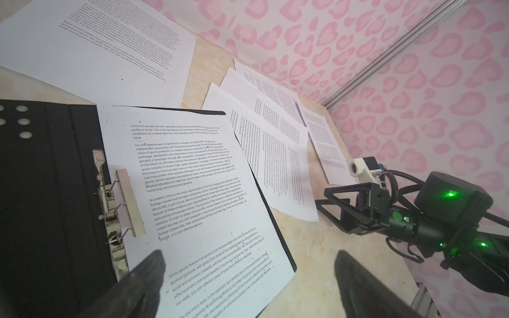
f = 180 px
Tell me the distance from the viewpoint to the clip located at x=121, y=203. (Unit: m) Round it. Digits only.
0.17
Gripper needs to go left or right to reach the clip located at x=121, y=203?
left
